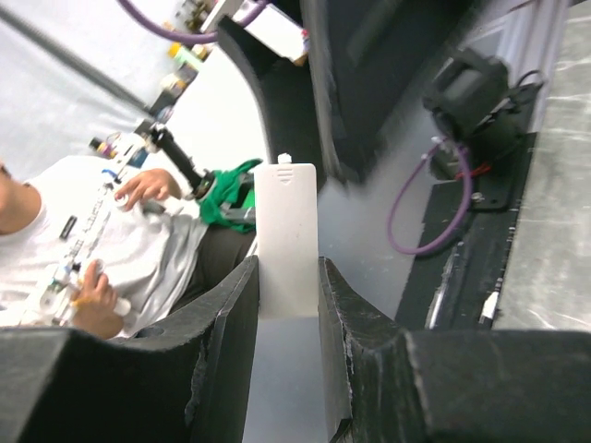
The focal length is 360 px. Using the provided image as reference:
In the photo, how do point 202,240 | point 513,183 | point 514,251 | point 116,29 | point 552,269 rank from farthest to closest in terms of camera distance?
point 116,29 > point 202,240 > point 513,183 > point 514,251 > point 552,269

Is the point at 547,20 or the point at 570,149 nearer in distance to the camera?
the point at 570,149

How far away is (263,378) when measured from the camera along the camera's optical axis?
598 millimetres

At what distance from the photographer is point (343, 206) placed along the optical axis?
26.58 inches

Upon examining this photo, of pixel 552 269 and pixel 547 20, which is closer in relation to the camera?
pixel 552 269

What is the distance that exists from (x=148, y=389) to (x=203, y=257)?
1.010m

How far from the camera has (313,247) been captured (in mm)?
143

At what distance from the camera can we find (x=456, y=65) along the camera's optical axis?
398 mm

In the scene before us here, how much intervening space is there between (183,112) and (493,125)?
6.802 feet

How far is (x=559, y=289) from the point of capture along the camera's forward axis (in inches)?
13.91

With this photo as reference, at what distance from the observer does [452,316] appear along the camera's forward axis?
1.369ft

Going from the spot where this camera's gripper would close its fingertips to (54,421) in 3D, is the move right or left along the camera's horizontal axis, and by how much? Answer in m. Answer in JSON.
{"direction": "left", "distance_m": 0.016}

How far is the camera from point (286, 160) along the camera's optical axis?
0.470ft

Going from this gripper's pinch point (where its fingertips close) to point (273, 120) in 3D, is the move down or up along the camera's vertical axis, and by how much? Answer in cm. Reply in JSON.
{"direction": "up", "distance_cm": 7.2}

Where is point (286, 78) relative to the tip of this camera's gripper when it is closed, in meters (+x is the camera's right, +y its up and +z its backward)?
(-0.003, 0.097, -0.052)

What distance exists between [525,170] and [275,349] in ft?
1.506

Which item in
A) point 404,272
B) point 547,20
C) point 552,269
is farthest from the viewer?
point 547,20

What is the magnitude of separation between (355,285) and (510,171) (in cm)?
26.2

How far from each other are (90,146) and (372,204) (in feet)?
6.254

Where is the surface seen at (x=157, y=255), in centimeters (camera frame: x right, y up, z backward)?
(-39.1, -9.6, -98.0)

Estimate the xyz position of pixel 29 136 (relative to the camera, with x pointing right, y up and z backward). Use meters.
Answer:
(-1.375, 0.420, -1.808)

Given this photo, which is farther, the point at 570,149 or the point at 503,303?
the point at 570,149

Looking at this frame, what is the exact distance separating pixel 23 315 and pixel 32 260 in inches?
5.49

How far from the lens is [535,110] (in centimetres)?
47.7

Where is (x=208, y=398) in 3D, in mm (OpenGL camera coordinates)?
(-17, -32, -65)

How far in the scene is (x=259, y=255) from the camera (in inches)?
5.59

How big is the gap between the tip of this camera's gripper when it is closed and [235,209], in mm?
874
